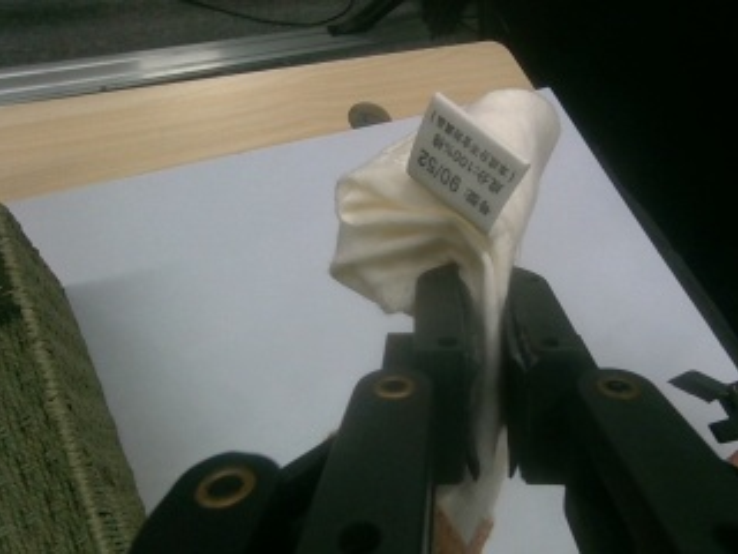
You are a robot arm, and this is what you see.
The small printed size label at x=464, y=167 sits 9.2 cm from the camera.
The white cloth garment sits 10.8 cm from the camera.
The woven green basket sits 29.8 cm from the camera.
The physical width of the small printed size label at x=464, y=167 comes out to 2.1 cm.
